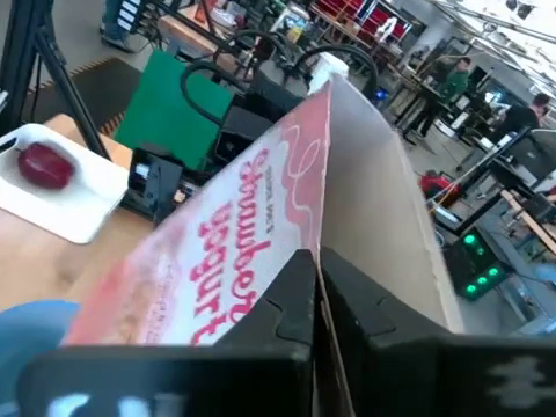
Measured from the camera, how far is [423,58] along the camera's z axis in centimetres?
537.5

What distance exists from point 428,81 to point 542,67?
1.374 m

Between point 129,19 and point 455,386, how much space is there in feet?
7.150

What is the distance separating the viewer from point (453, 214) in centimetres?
463.9

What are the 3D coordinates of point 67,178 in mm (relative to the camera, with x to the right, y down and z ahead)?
(-361, -51, 633)

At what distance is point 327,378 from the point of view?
0.277 ft

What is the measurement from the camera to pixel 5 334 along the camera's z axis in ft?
1.349

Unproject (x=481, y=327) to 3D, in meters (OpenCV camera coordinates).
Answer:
(1.740, 1.017, 3.258)

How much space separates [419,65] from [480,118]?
113.1 centimetres

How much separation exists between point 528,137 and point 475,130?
1611mm

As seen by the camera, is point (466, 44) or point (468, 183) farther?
point (466, 44)

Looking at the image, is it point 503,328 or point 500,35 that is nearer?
point 503,328

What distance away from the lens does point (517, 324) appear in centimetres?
345.3

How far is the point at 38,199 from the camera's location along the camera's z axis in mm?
551

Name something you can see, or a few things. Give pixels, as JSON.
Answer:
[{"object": "package", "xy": [329, 198]}]

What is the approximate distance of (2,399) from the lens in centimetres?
38.5

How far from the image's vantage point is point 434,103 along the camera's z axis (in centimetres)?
555.1

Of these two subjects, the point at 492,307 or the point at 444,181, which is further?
the point at 444,181
